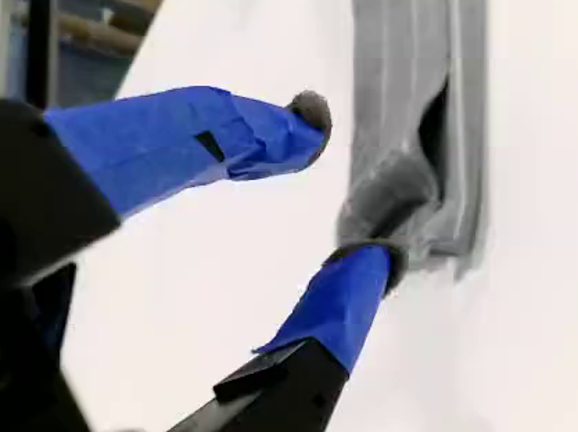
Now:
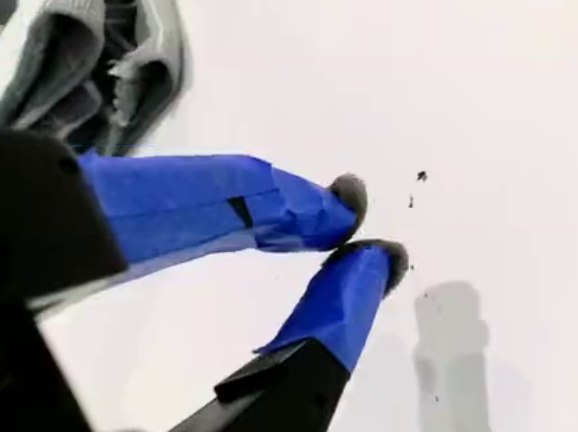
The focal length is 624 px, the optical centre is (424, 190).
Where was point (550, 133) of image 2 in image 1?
out of view
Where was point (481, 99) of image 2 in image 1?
out of view
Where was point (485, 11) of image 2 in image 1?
out of view
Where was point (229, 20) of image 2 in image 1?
out of view
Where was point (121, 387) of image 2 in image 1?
[521, 211]
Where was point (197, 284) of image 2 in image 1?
out of view
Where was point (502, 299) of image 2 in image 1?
out of view
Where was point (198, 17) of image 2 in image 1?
out of view
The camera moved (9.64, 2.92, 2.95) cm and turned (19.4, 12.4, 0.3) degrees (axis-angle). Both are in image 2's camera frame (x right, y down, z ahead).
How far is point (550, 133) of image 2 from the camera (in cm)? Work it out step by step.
In image 1: out of view, so can't triangulate
Depth by eye ≈ 15.5 cm
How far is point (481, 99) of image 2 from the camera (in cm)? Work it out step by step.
In image 1: out of view, so can't triangulate
Depth by eye ≈ 17.3 cm
